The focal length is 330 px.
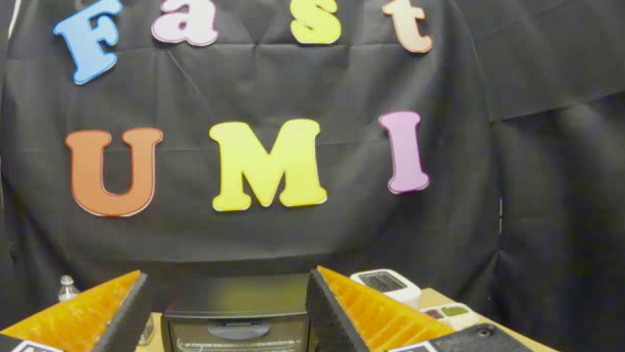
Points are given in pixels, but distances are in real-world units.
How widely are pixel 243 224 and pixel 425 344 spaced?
92.5cm

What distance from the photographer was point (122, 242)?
862 millimetres

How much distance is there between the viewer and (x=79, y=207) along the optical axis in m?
0.836

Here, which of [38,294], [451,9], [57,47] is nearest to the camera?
[38,294]

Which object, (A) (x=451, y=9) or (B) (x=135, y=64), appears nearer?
(B) (x=135, y=64)

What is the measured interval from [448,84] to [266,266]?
3.333 ft

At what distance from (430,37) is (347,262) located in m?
1.050

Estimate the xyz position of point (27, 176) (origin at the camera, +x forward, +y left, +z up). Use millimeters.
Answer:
(773, 887, -18)

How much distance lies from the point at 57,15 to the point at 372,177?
1371 millimetres

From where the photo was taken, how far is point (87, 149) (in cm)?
86.2

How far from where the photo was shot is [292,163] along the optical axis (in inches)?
40.89

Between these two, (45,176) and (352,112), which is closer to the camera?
(45,176)

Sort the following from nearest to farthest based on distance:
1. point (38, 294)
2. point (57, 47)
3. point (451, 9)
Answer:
point (38, 294) < point (57, 47) < point (451, 9)

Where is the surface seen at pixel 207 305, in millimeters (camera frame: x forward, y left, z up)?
(581, 188, -293)

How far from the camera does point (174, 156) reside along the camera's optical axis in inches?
37.20

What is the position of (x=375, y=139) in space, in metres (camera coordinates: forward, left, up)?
(1.108, -0.216, 0.137)

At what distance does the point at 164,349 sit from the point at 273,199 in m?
0.598

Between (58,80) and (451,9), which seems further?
(451,9)

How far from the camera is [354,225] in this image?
1.051 metres

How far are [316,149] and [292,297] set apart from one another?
1.868ft

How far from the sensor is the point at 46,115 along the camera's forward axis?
2.702 feet

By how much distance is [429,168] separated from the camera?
115.5 cm

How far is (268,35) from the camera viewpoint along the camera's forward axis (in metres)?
1.066
